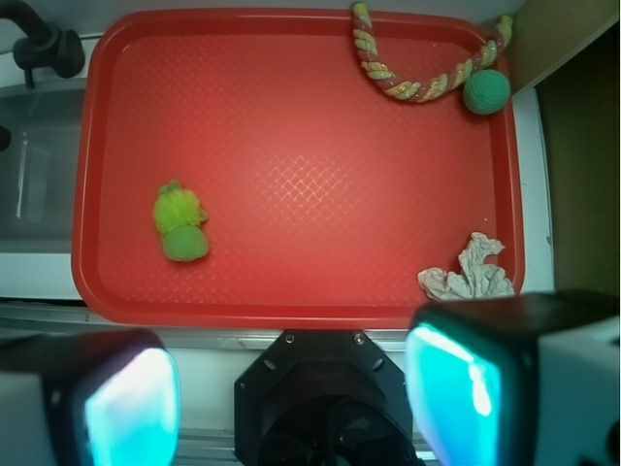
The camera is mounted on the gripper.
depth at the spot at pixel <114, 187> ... 0.299 m
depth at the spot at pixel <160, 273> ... 0.293 m
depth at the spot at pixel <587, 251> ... 0.268 m
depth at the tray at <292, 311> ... 0.284 m
